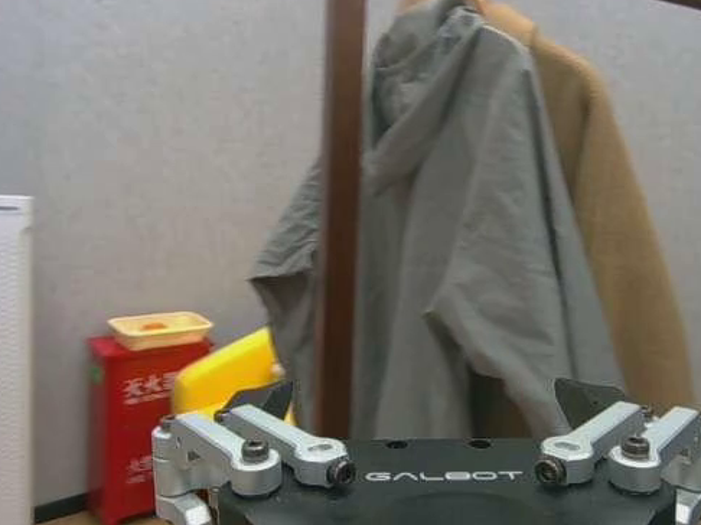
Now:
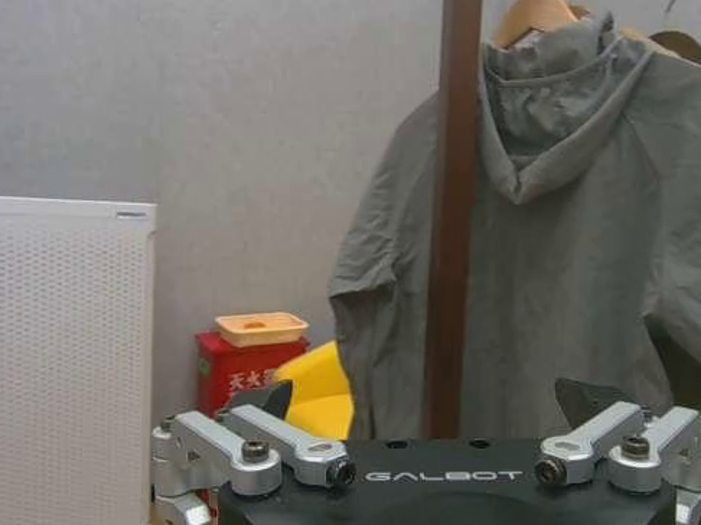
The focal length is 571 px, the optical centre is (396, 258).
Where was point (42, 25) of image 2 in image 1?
out of view
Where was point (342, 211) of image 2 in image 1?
[248, 203]
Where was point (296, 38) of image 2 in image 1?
[194, 19]
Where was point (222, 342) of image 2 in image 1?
[117, 346]
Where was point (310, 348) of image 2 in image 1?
[215, 348]
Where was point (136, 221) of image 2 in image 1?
[7, 215]
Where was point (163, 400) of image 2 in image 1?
[50, 410]
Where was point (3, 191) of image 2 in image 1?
out of view
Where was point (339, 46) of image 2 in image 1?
[242, 30]
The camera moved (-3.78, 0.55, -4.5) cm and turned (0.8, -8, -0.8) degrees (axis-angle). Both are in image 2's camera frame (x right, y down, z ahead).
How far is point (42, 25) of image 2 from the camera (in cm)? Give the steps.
Same point in image 1: out of view, so can't triangulate
Depth by eye ≈ 170.4 cm
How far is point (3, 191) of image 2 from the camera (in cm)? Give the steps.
Same point in image 1: out of view, so can't triangulate
Depth by eye ≈ 168.7 cm
